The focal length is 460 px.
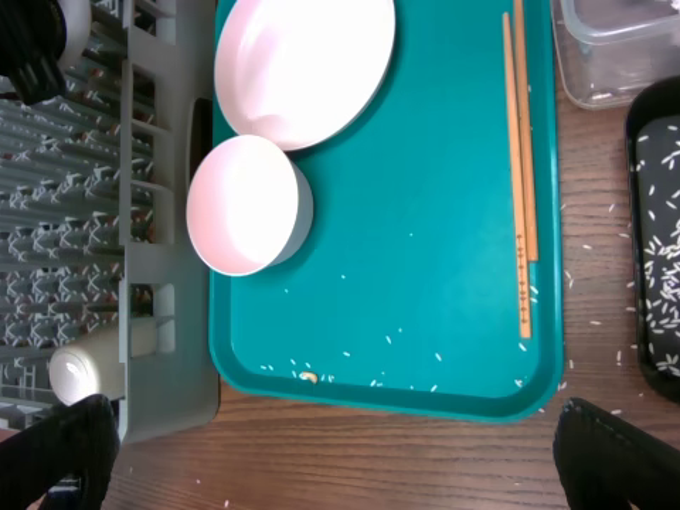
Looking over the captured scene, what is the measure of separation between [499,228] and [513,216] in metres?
0.013

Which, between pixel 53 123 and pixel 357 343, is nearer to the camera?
pixel 357 343

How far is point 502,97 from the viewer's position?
342mm

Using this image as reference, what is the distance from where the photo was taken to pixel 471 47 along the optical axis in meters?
0.355

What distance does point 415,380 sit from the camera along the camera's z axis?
0.359m

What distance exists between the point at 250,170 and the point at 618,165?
0.288 m

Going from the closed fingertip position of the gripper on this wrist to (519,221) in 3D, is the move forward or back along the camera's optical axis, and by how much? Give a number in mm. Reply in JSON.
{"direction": "forward", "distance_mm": 234}

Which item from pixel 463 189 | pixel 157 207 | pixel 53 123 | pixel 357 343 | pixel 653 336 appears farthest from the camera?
pixel 53 123

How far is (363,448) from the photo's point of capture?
1.245 feet

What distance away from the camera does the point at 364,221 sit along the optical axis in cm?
38.6

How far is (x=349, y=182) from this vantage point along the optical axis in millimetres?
395

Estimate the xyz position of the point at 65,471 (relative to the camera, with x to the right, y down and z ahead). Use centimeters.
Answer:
(-4.7, 3.7, 7.8)

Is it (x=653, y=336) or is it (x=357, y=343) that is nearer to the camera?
(x=653, y=336)

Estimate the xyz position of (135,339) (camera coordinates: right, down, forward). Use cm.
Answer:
(-16.8, 6.9, 37.3)

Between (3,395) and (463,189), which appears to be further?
(3,395)

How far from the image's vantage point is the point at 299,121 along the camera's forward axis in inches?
16.33

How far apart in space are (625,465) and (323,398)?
32.4 cm

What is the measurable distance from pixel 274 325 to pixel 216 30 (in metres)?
0.300

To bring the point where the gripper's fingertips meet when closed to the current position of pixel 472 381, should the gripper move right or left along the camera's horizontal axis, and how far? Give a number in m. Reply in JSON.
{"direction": "right", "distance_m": 0.099}

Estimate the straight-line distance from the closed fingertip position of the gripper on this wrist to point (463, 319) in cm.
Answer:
26.8

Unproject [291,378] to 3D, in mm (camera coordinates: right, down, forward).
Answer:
(-43, 110, 409)

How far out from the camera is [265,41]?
0.439 metres

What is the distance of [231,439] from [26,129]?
43.0 cm

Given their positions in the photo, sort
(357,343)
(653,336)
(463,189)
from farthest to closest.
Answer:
1. (357,343)
2. (463,189)
3. (653,336)

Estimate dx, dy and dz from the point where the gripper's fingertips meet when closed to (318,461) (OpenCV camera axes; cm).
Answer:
(-1.7, 14.4, 30.3)

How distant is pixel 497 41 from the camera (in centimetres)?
34.6

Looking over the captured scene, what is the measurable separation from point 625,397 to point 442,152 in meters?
0.211
